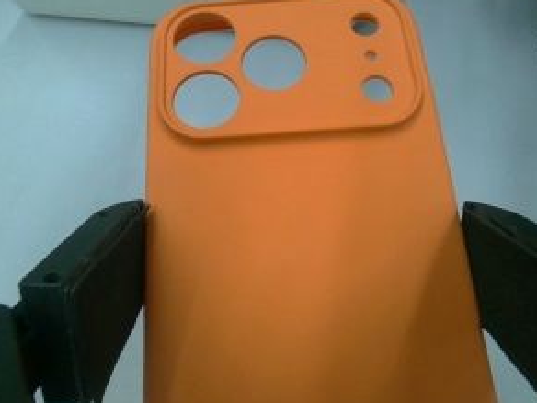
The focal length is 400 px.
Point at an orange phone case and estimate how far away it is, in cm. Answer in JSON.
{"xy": [311, 315], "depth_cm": 8.0}
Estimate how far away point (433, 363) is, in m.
0.08
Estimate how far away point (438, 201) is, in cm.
8.8
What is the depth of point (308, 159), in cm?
9.0
